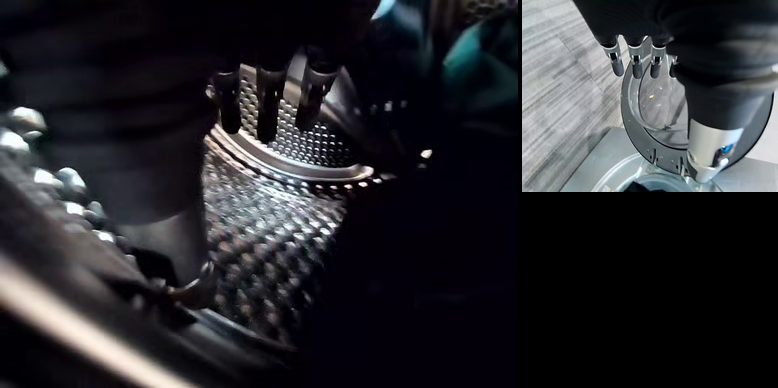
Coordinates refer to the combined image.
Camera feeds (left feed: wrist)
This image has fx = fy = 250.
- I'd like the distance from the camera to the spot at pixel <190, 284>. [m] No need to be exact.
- 0.08 meters
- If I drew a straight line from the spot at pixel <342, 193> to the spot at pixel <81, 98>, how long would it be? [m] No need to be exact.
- 0.42 meters
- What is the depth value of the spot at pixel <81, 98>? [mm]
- 61 millimeters
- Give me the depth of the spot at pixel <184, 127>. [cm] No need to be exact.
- 8 centimeters
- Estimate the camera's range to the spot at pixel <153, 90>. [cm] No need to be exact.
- 6 centimeters
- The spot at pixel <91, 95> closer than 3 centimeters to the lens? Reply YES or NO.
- NO
